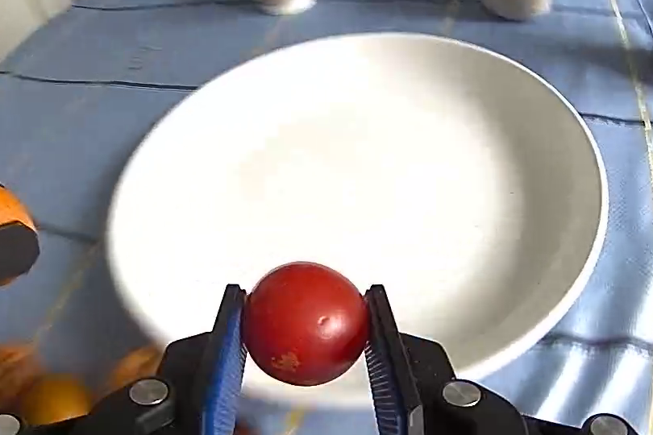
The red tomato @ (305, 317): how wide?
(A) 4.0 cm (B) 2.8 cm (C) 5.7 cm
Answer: (B) 2.8 cm
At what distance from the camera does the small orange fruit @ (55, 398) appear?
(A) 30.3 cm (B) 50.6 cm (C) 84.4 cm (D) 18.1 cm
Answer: (D) 18.1 cm
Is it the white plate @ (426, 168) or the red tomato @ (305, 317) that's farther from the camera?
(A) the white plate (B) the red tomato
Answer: (A) the white plate
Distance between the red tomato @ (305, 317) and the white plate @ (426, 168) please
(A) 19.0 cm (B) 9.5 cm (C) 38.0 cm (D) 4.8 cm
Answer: (A) 19.0 cm
